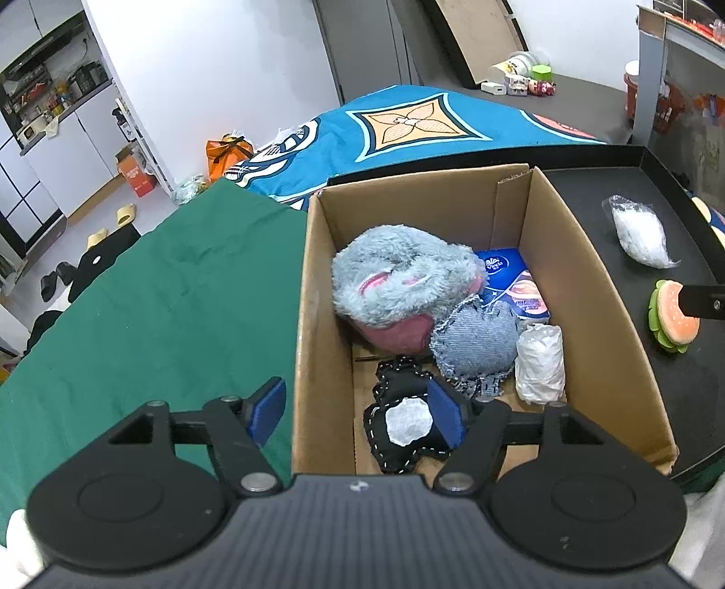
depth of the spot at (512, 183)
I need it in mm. Approx. 208 mm.
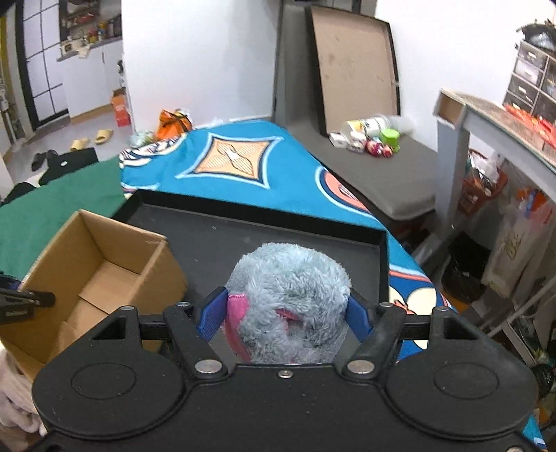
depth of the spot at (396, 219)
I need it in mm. Approx. 467 mm.
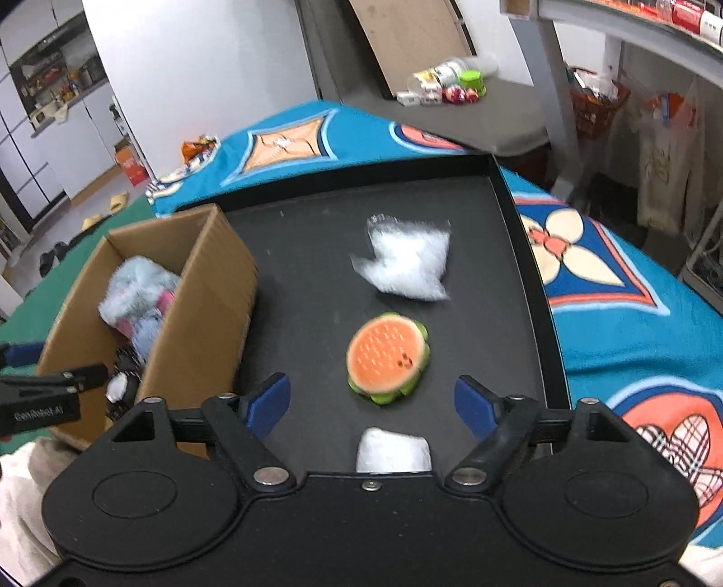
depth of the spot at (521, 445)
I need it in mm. Approx. 68 mm.
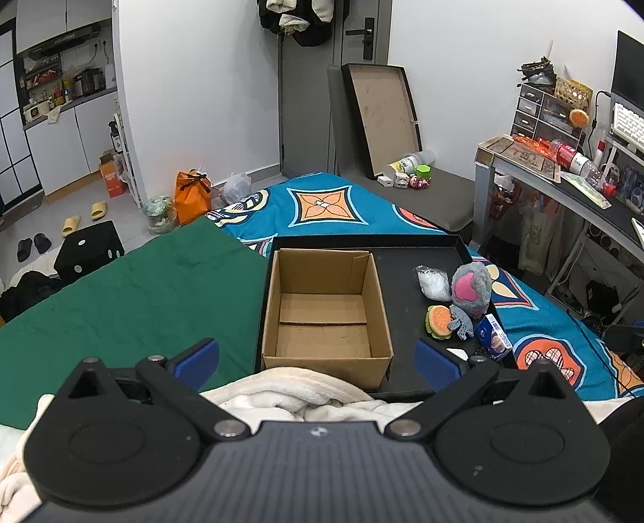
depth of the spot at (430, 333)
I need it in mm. Approx. 479 mm.
